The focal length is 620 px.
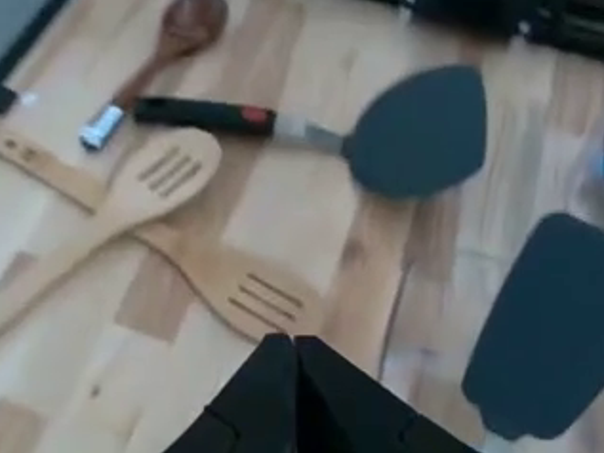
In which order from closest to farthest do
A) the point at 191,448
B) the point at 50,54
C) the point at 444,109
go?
the point at 191,448 → the point at 444,109 → the point at 50,54

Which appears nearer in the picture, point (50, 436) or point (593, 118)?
point (50, 436)

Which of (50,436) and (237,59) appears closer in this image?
(50,436)

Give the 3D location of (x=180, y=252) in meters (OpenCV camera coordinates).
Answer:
(-0.089, 0.019, 0.442)

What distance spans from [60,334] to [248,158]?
0.202m

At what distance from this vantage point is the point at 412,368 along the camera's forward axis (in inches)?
16.80

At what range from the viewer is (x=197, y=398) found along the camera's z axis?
0.394 meters

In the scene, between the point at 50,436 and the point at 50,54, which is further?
the point at 50,54

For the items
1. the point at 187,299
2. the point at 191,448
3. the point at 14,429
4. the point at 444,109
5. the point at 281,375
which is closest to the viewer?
the point at 191,448

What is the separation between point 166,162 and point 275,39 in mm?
186

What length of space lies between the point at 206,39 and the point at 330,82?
118mm

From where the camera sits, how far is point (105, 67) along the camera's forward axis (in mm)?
542

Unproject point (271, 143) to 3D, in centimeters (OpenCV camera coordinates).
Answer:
(-2.7, -6.8, 51.7)

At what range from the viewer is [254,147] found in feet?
1.680

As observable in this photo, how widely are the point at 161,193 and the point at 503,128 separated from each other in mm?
300

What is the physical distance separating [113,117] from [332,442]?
1.523 ft

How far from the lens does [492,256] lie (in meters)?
0.484

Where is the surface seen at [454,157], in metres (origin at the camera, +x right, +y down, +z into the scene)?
(0.107, -0.049, 0.461)

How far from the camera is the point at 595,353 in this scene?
1.136 feet

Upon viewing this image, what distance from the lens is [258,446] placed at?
0.212 ft

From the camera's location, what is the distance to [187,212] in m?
0.470

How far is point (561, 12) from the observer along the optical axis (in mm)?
620

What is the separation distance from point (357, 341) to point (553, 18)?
0.385m
